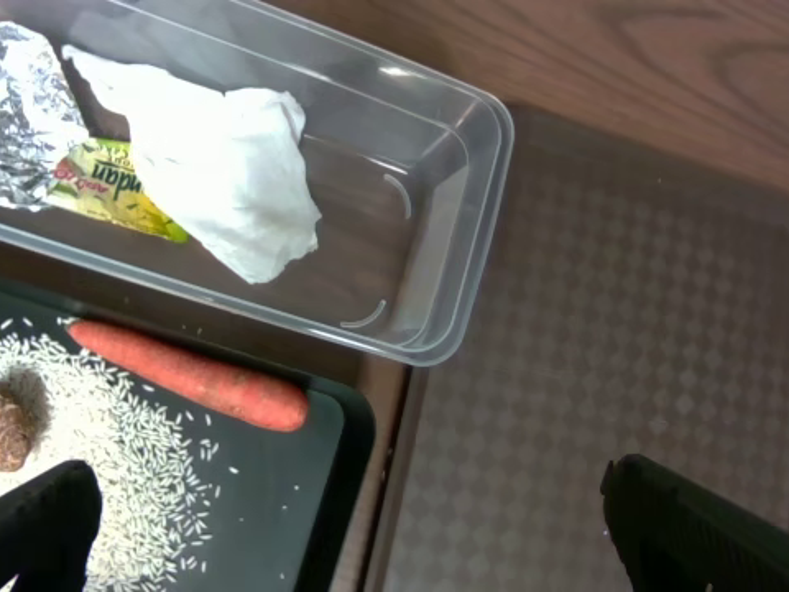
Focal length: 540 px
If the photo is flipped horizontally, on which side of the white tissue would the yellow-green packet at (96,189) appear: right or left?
Right
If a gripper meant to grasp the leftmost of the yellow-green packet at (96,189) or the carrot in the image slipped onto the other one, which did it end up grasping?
The carrot
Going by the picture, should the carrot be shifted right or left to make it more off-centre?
Left
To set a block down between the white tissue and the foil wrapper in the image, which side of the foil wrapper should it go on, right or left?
Right
